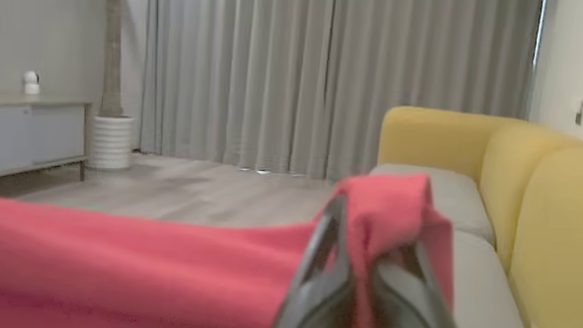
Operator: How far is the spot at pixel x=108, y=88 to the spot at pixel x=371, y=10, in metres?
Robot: 1.895 m
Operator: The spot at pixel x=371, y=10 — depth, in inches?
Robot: 139.2 in
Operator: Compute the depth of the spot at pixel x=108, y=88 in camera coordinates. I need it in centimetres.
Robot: 344.6 cm
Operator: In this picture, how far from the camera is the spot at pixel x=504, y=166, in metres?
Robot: 1.752 m
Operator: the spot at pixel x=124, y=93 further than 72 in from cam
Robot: yes
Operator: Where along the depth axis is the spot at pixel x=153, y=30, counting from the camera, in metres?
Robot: 4.059 m
